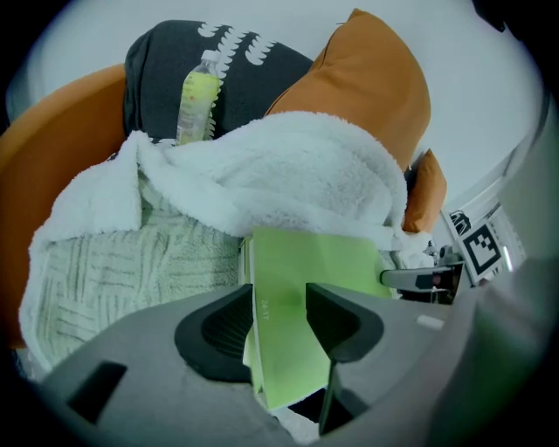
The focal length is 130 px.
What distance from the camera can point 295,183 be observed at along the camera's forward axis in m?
0.174

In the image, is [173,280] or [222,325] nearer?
[222,325]

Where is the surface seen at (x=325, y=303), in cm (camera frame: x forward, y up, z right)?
(8.4, -5.9, 3.3)

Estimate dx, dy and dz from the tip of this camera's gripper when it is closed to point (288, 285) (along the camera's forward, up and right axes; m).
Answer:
(0.004, -0.005, 0.000)

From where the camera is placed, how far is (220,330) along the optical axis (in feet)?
0.205

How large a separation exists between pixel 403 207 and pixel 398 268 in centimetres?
26.0

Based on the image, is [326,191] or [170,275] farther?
[326,191]

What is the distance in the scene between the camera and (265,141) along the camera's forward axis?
15.3 cm

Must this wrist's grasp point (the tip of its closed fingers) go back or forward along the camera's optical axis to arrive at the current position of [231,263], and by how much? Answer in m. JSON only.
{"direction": "forward", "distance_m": 0.037}

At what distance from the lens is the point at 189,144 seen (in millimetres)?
159

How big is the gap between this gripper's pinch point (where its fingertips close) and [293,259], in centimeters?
2.2

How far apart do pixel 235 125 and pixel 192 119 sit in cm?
11.5

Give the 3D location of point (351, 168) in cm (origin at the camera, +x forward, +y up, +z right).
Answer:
(17.0, 7.8, 10.4)

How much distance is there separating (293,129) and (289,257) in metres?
0.155

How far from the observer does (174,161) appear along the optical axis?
14.9 centimetres

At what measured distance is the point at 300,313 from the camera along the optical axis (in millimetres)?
107

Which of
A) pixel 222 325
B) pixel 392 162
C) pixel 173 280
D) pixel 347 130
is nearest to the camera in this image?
pixel 222 325

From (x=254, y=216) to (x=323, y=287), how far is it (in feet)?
0.347

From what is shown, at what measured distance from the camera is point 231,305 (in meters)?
0.076

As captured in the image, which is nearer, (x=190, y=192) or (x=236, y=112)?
(x=190, y=192)

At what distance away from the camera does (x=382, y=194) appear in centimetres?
20.8

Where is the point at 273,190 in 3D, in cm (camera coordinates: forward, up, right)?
(17.4, 4.2, -0.8)

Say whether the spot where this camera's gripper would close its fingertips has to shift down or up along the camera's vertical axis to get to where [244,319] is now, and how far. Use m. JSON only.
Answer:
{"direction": "down", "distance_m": 0.025}

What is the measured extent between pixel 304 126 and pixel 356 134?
0.072 metres

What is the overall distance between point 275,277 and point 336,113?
0.754 ft

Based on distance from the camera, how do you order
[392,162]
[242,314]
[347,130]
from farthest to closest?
1. [392,162]
2. [347,130]
3. [242,314]

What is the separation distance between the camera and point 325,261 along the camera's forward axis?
0.443 feet
